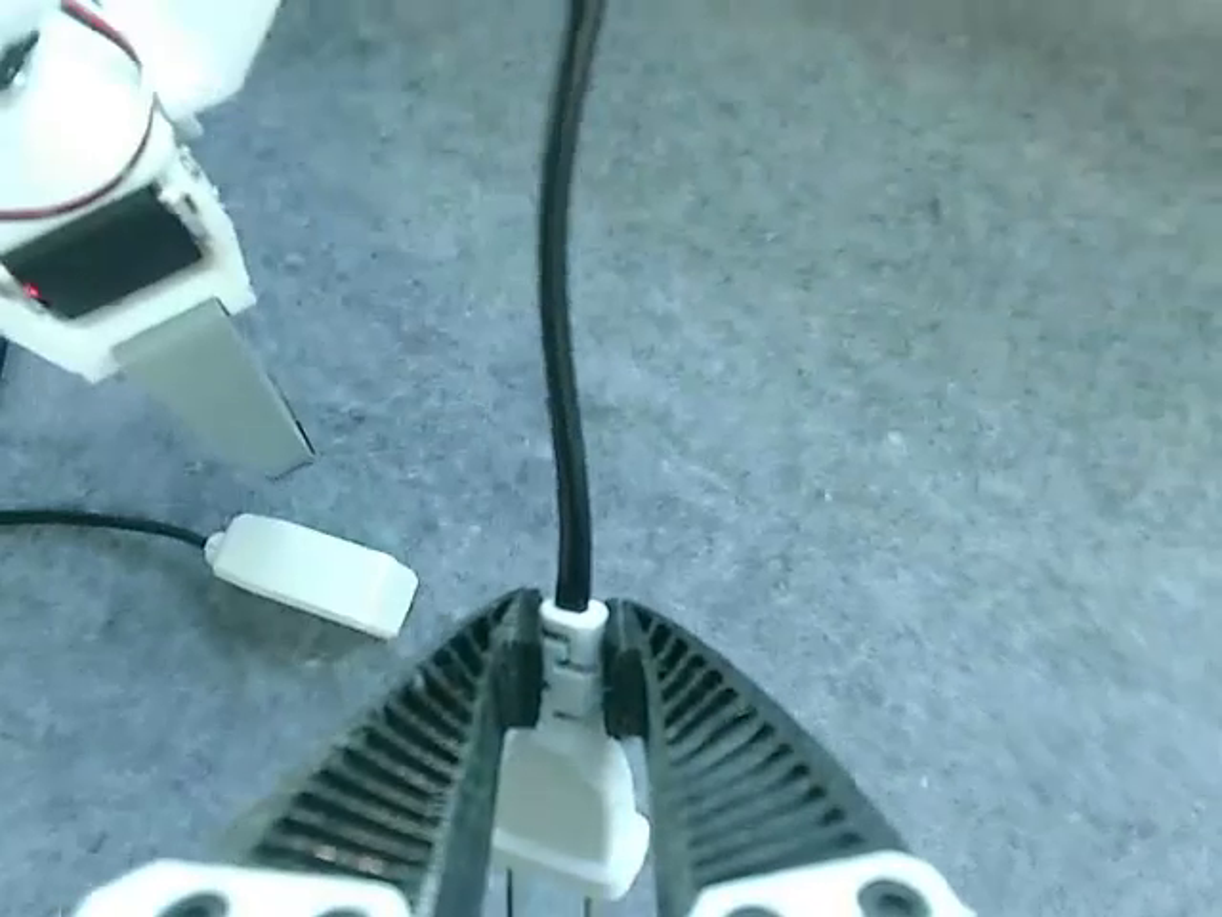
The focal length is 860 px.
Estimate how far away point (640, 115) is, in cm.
32.4
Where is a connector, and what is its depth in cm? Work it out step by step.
Location: (316, 575)
Edge pixels: (296, 610), (322, 534)
Size in pixels = √((322 - 296)² + (610 - 534)²) = 80 px
Actual size ≈ 2.0 cm
Distance = focal length · actual size / size in pixels = 860 · 2.0 / 80 = 21.5 cm
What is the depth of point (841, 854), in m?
0.080
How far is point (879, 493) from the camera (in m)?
0.276
